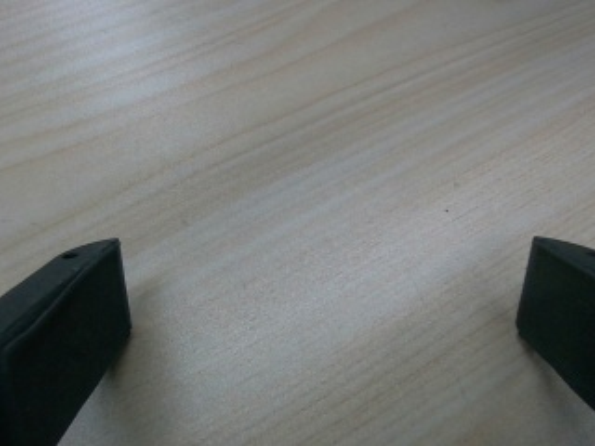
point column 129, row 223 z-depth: 13 cm
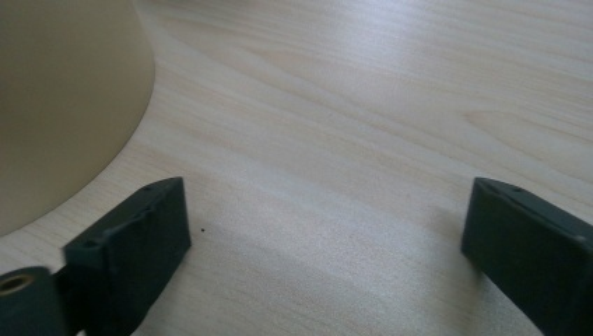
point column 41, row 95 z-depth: 9 cm
